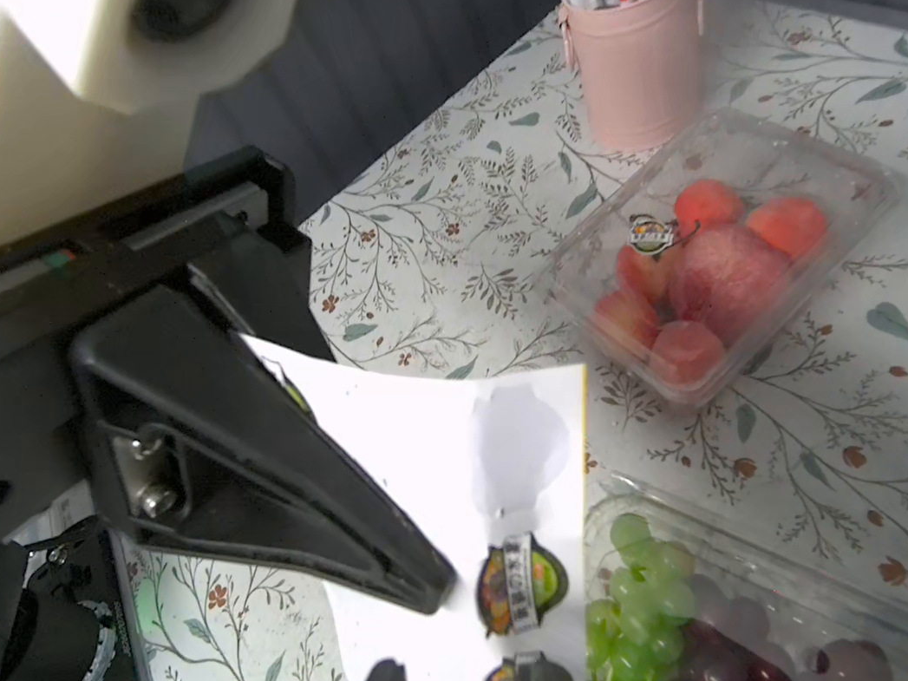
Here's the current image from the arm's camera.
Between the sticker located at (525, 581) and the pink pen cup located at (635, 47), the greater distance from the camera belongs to the pink pen cup.
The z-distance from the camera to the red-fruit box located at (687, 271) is 32 centimetres.
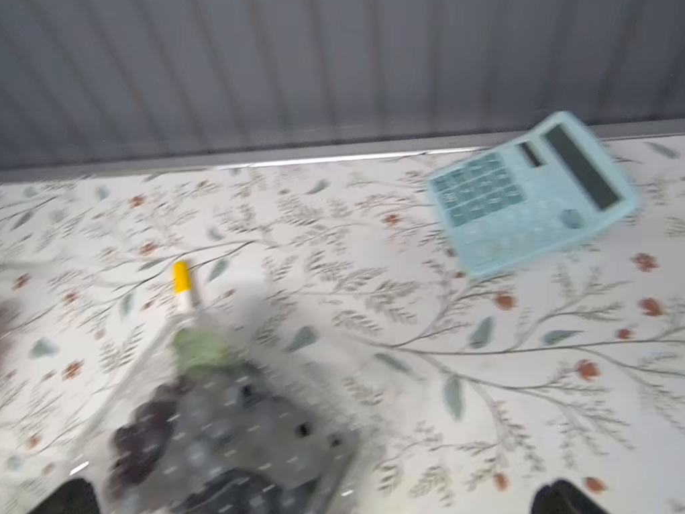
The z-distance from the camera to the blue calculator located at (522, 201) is 41 centimetres.
